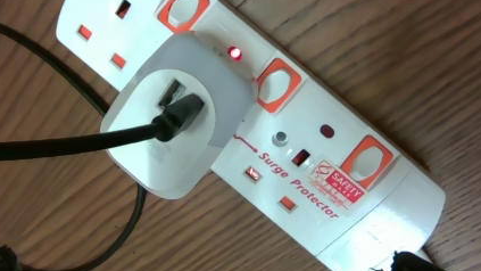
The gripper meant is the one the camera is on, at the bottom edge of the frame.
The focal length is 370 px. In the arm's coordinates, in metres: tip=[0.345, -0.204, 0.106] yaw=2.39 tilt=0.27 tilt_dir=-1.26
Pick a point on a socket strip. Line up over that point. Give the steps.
Socket strip: pixel (309, 163)
Spot straight below the gripper: (255, 154)
Offset right in the picture ≈ 0.025 m
Offset up in the picture ≈ -0.002 m
Picture right, in the arm's axes = (cos(yaw), sin(yaw)) = (cos(2.39), sin(2.39)) = (-0.731, 0.683)
Picture up, in the arm's axes = (-sin(yaw), cos(yaw)) = (-0.683, -0.731)
Move = offset right × picture right + offset up × picture up = 0.025 × (-0.731, 0.683) + (-0.002) × (-0.683, -0.731) = (-0.017, 0.019) m
New position = tip + move = (0.345, -0.204) + (-0.017, 0.019) = (0.328, -0.185) m
Length of the move = √((-0.017)² + 0.019²) = 0.025 m
Lined up before the move (within 0.02 m)? 0.025 ≥ 0.02, so no
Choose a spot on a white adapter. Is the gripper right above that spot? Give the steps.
White adapter: pixel (183, 71)
Spot straight below the gripper: (255, 154)
Offset right in the picture ≈ -0.025 m
Offset up in the picture ≈ 0.043 m
Picture right, in the arm's axes = (cos(yaw), sin(yaw)) = (cos(2.39), sin(2.39)) = (-0.731, 0.683)
Picture up, in the arm's axes = (-sin(yaw), cos(yaw)) = (-0.683, -0.731)
Move = offset right × picture right + offset up × picture up = -0.025 × (-0.731, 0.683) + 0.043 × (-0.683, -0.731) = (-0.011, -0.049) m
New position = tip + move = (0.345, -0.204) + (-0.011, -0.049) = (0.334, -0.253) m
Length of the move = √((-0.011)² + (-0.049)²) = 0.050 m
Lined up (within 0.02 m)? 0.050 ≥ 0.02, so no
